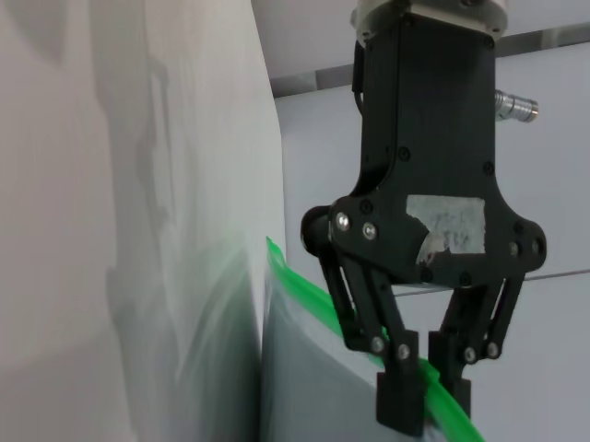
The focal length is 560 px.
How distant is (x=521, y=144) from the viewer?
2.552 feet

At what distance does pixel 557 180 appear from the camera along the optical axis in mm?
745

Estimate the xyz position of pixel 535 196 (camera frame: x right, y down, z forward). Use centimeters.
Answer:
(30.8, -3.4, 74.1)

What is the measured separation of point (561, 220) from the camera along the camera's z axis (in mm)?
721

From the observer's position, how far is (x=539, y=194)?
0.740 metres

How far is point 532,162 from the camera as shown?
762 millimetres

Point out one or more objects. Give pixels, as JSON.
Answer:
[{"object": "green strip", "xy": [295, 277]}]

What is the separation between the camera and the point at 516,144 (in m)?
0.780

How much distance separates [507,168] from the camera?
766 mm

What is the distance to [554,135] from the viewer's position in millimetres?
774

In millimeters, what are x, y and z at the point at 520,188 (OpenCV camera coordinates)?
(292, -45, 750)
